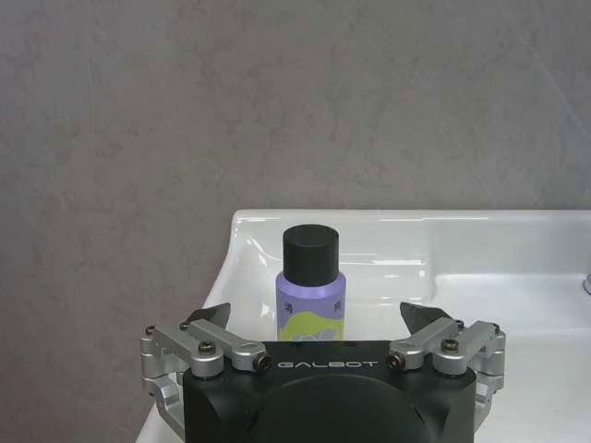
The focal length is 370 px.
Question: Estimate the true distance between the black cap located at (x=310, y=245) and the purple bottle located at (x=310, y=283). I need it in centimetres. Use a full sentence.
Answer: The black cap located at (x=310, y=245) and the purple bottle located at (x=310, y=283) are 2.2 cm apart.

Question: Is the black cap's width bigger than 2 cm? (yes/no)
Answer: Yes.

